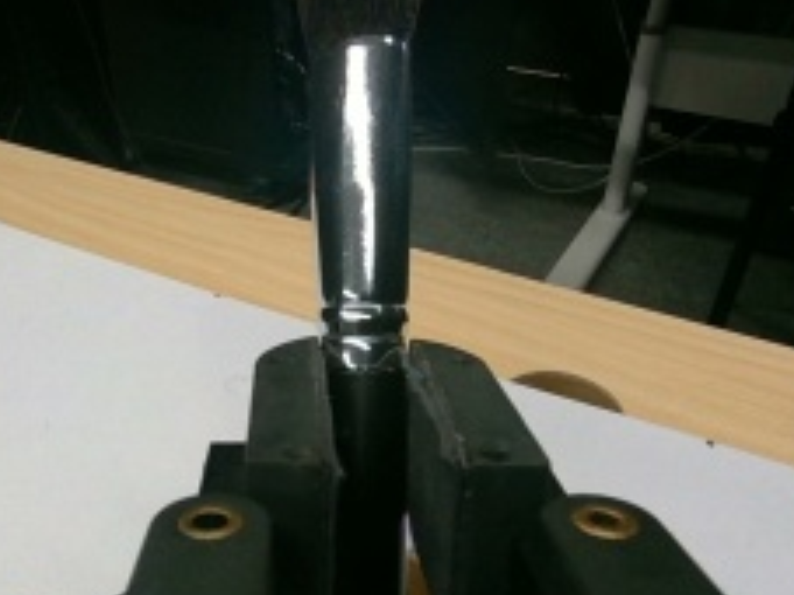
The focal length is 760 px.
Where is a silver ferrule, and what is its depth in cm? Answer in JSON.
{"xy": [358, 71], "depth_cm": 8.6}
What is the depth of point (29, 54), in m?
1.43
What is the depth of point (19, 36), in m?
1.40
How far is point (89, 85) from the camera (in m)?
1.59
